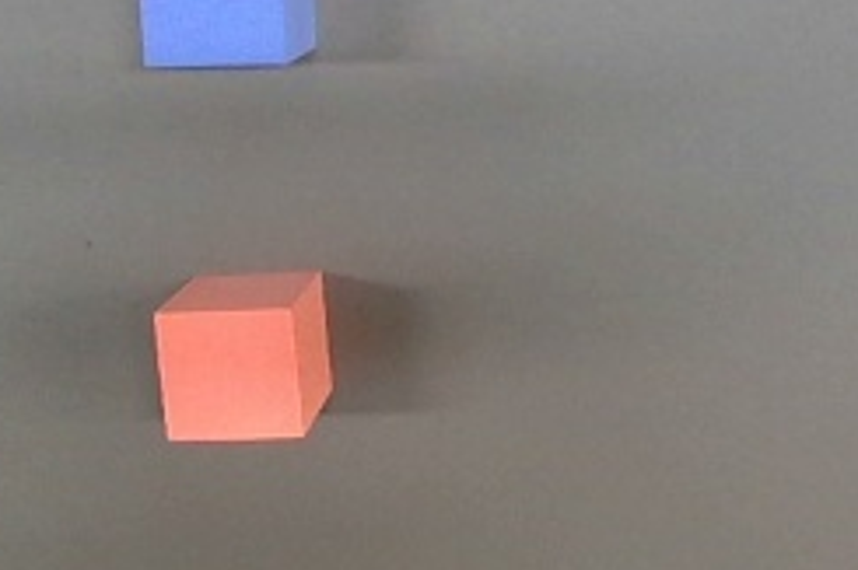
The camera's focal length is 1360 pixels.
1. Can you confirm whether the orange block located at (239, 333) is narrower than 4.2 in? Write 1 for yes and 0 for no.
1
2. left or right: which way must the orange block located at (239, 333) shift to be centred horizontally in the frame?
right
